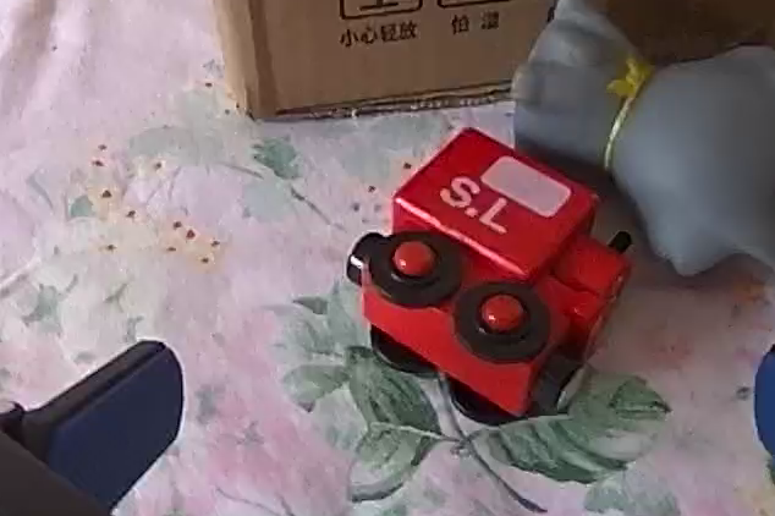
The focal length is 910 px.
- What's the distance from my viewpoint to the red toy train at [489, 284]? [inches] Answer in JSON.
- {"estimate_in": 6.9}
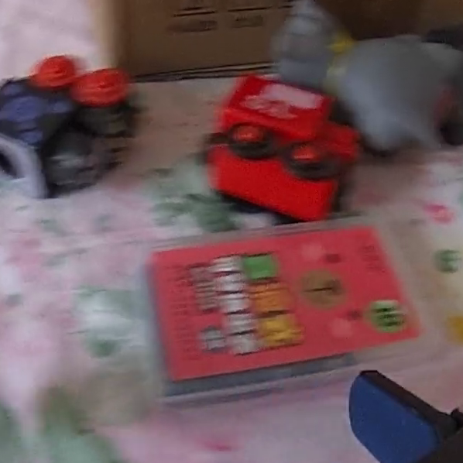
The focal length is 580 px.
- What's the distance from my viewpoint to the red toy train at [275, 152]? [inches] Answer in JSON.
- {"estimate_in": 7.3}
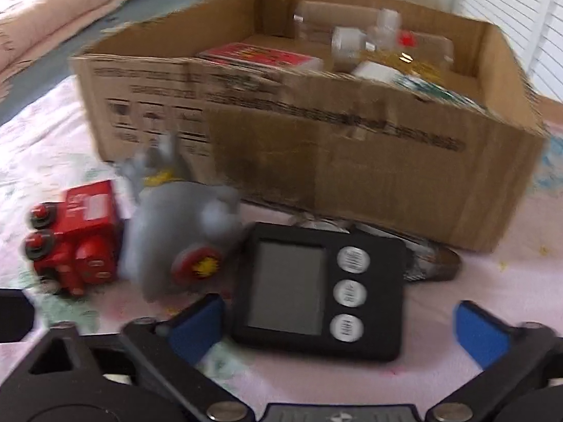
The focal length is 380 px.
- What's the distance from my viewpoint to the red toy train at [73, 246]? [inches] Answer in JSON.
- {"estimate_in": 5.5}
